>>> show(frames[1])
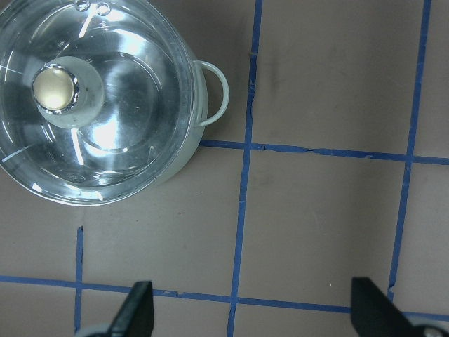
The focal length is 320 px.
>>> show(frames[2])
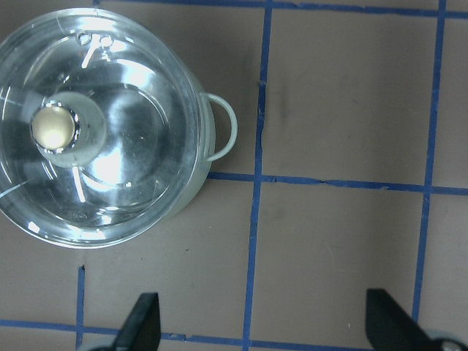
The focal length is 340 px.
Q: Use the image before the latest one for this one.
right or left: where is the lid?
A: left
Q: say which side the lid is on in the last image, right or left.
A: left
